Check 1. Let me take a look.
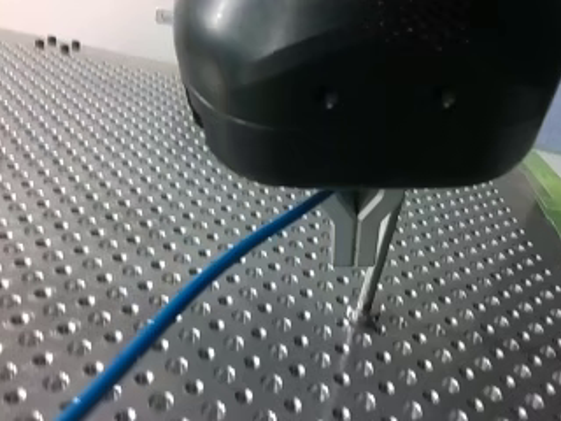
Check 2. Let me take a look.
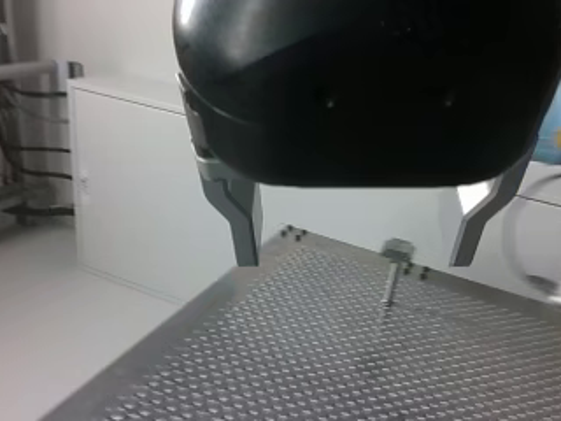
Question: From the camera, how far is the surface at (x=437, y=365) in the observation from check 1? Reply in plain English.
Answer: The camera is 0.247 m from the surface at (x=437, y=365) in the observation from check 1.

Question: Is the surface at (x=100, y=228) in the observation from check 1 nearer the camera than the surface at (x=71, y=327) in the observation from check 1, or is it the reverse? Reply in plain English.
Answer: Going with the surface at (x=71, y=327) in the observation from check 1.

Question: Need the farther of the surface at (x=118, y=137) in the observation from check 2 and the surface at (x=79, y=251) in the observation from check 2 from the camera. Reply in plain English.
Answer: It's the surface at (x=79, y=251) in the observation from check 2.

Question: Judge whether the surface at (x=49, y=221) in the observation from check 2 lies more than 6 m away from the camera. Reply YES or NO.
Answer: NO

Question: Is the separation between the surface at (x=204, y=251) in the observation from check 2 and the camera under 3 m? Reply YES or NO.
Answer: YES

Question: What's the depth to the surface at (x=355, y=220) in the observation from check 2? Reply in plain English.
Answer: It's about 1.478 m away.

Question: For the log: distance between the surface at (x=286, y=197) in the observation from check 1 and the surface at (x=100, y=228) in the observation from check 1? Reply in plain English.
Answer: 0.137 m or so.

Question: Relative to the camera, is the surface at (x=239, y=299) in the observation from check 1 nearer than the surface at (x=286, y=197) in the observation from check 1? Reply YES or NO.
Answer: YES

